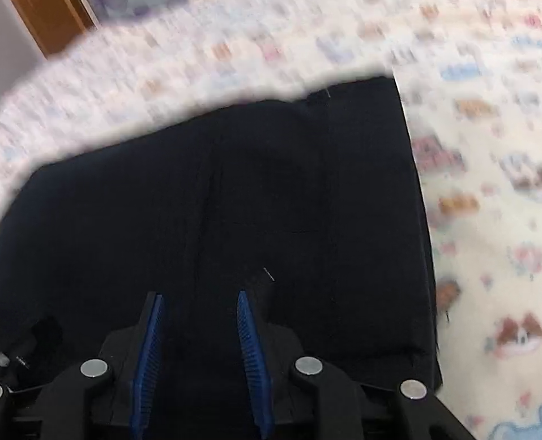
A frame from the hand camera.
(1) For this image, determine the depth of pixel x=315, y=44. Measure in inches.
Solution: 14.7 in.
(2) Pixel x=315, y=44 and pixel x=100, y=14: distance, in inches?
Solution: 90.1 in.
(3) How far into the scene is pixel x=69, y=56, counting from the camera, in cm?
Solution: 92.3 cm.
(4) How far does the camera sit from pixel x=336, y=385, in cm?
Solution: 7.3 cm.
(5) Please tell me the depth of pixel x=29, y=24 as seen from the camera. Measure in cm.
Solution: 235.2 cm.
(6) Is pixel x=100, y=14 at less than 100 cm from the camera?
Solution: No.
